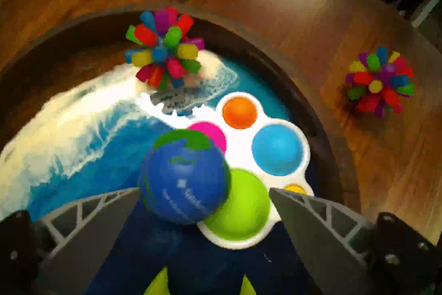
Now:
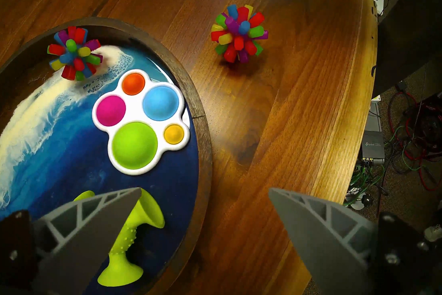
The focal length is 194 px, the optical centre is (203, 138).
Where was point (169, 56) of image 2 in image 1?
[313, 91]
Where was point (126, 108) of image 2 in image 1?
[228, 147]
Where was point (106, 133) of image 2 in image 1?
hidden
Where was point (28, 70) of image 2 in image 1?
[76, 52]
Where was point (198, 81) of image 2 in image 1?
hidden
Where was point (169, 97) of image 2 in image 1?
[292, 145]
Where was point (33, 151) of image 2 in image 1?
[67, 174]
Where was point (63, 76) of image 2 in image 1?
[139, 76]
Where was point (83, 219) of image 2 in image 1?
on the gripper
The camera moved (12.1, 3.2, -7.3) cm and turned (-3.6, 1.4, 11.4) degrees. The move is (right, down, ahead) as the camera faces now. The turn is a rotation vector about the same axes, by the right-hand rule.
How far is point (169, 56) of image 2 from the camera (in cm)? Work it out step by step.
In image 1: (313, 91)
Lens distortion: too large to triangulate
Depth by eye ≈ 23.2 cm
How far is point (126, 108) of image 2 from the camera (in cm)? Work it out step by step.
In image 1: (228, 147)
Lens distortion: small
With the camera's turn undone = (228, 147) rotated by (3.6, -1.4, -11.4) degrees = (223, 130)
Shift in x = 223 - 126 = 97 px
Pixels from centre = 223 - 203 = 20 px
Depth = (focal length · move right - pixels from centre · move ahead) / shift = (194 · 12.1 - 20 · (-7.3)) / 97 = (2347.4 - (-146)) / 97 = 2493.4 / 97 = 25.7 cm
